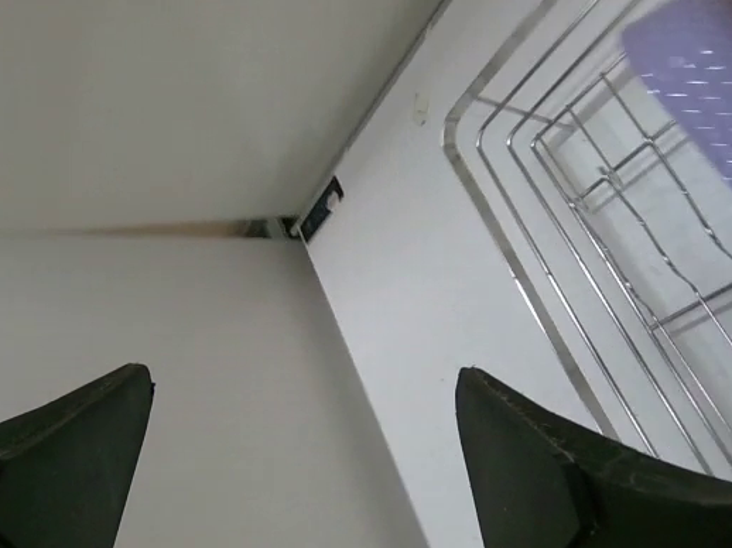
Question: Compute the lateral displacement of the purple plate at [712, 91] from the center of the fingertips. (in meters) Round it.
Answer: right by 0.16

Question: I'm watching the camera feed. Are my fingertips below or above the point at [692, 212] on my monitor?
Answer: below

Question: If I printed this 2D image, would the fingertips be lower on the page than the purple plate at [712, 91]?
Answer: yes

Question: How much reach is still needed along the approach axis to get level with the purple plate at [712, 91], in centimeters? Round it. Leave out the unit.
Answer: 13

